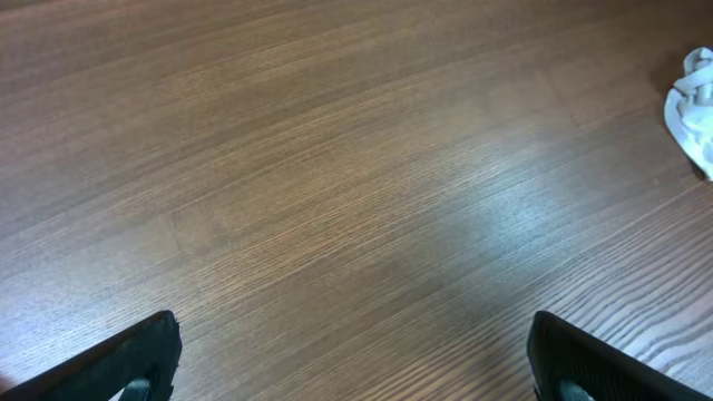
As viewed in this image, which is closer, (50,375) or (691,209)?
(50,375)

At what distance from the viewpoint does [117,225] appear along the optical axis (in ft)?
1.095

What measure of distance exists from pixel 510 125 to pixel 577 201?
11.8cm

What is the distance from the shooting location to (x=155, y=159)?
35.8 centimetres

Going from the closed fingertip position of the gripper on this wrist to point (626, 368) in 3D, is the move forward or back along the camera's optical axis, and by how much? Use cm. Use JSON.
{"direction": "back", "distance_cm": 3.1}

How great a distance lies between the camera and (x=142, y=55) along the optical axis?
38.9cm

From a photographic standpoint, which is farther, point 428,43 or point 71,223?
point 428,43

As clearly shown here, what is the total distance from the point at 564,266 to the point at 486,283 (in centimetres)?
9.6

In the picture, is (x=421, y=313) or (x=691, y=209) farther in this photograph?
(x=691, y=209)

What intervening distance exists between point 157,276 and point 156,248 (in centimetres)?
2.6

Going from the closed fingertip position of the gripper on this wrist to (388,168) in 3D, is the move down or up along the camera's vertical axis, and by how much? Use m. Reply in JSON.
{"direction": "up", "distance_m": 0.069}

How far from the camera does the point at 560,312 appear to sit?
376 mm

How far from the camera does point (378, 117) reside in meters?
0.412

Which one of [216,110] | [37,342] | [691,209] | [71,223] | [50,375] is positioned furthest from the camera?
[691,209]

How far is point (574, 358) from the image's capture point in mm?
76

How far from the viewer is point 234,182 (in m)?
0.363

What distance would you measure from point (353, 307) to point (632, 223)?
0.347 m

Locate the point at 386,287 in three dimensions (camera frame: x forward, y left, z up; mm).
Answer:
(355, -28, -85)

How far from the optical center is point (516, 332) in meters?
0.363

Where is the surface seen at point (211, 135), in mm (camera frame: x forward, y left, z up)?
(374, 152, 68)

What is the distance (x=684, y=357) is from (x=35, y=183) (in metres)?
0.679

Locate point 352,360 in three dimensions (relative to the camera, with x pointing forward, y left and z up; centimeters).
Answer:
(33.1, 0.4, -14.6)

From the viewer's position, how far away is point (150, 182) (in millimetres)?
350

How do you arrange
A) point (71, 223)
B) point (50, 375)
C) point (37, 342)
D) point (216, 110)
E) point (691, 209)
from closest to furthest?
point (50, 375) → point (37, 342) → point (71, 223) → point (216, 110) → point (691, 209)

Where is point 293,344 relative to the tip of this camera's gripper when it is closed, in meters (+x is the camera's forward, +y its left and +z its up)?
(0.231, 0.057, -0.097)

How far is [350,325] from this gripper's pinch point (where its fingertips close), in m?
0.258

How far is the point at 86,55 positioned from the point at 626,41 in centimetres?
69.4
